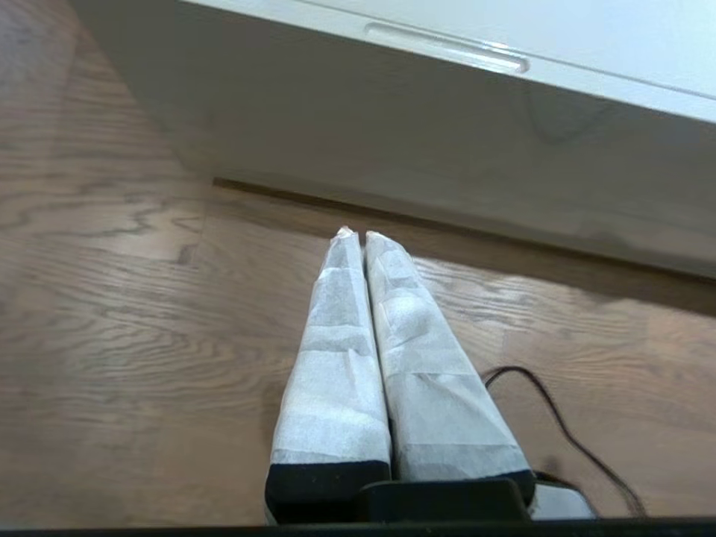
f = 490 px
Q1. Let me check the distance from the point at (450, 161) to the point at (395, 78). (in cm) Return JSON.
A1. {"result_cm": 18.8}

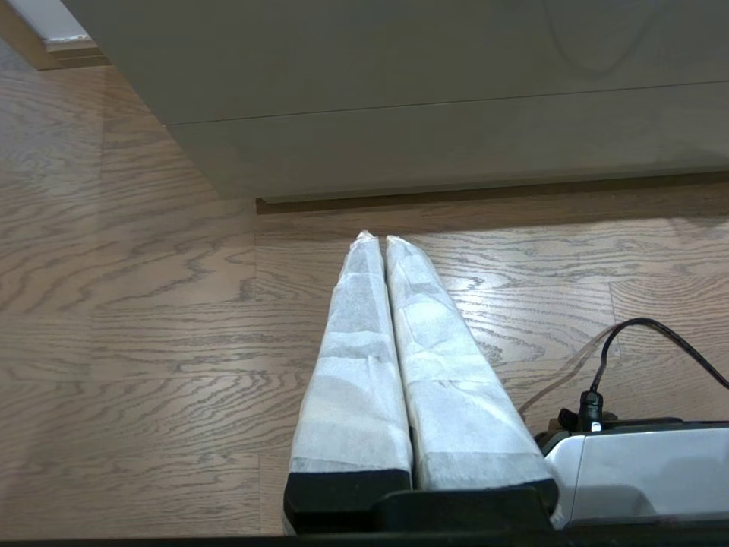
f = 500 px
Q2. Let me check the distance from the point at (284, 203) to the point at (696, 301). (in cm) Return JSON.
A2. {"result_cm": 74.4}

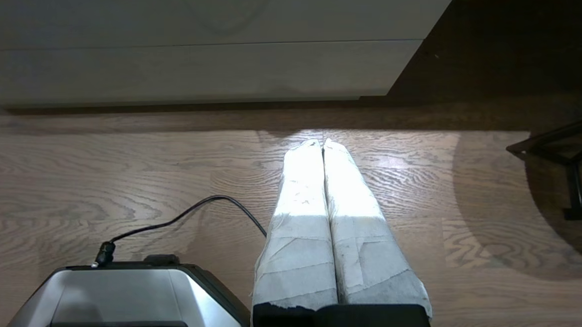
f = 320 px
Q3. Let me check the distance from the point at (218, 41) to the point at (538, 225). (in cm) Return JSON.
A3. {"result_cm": 87.9}

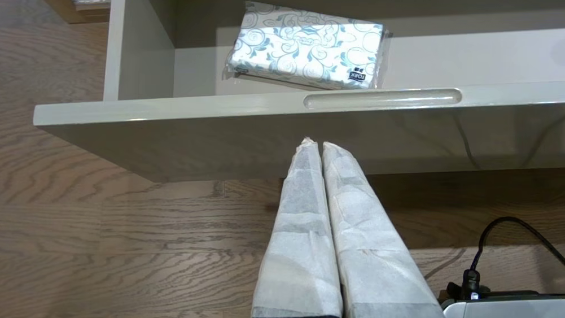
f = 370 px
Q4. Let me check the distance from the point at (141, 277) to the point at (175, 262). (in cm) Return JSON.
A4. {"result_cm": 8.5}

